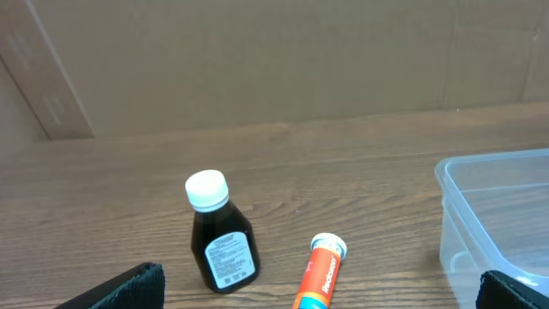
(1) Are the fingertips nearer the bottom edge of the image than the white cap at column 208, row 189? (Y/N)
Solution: Y
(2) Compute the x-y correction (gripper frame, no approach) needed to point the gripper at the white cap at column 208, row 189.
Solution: left: 85 mm and down: 55 mm
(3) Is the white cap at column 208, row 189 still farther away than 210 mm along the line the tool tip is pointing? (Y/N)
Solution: N
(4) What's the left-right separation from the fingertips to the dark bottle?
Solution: left: 78 mm
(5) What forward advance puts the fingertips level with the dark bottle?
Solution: 142 mm
